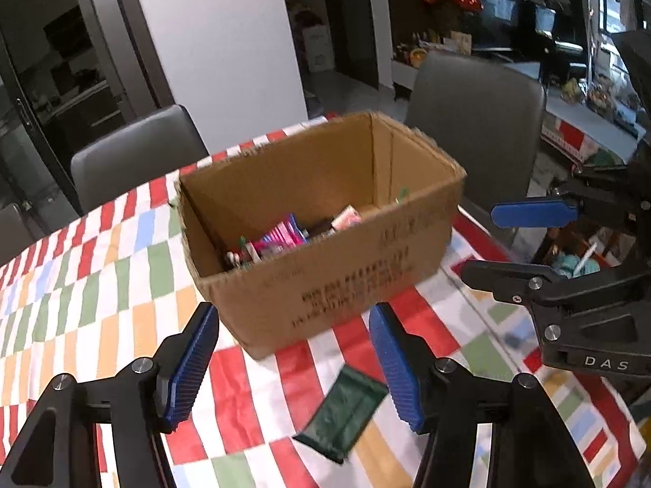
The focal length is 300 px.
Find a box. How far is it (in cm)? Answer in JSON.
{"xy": [365, 161], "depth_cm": 34.8}
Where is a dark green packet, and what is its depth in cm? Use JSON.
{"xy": [355, 397], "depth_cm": 23.6}
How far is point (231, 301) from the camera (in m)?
0.20
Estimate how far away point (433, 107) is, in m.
0.66
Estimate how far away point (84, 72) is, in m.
2.35
